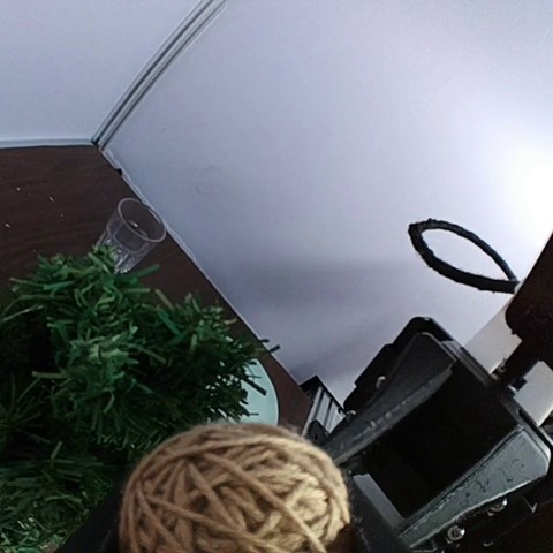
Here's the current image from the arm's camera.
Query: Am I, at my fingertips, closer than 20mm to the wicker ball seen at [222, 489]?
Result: No.
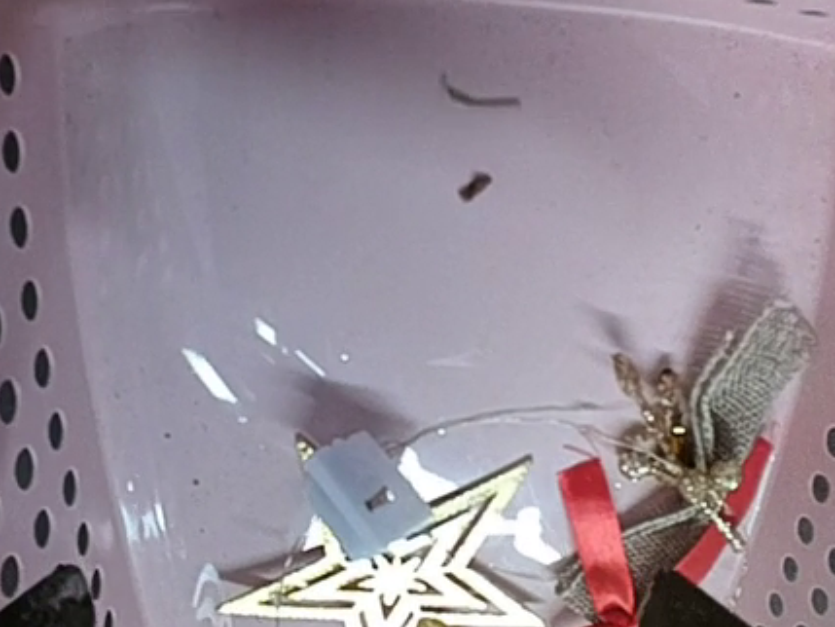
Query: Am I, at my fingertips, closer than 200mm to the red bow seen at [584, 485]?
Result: Yes.
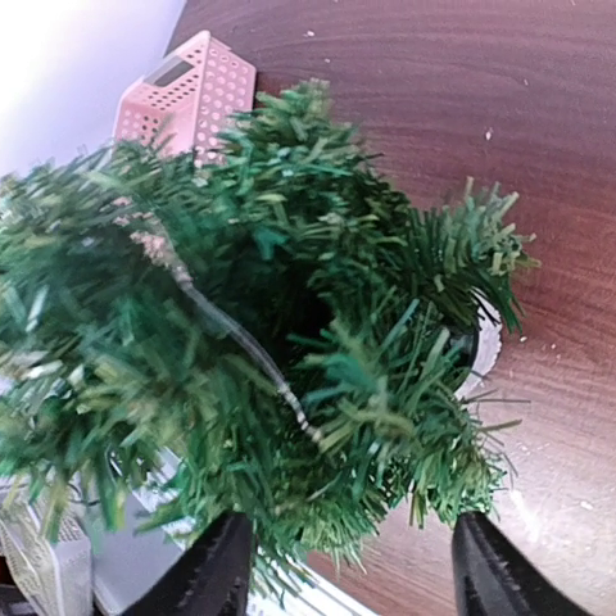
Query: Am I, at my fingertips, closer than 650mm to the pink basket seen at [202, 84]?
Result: Yes.
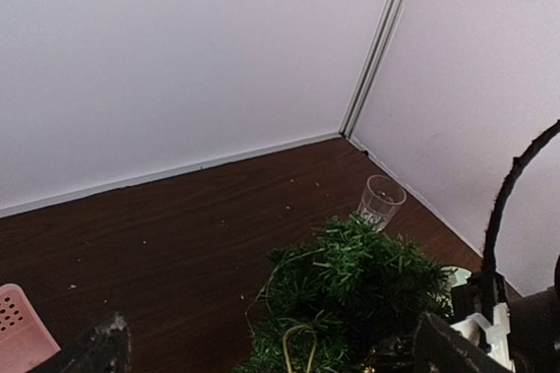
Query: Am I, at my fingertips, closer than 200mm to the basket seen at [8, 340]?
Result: No.
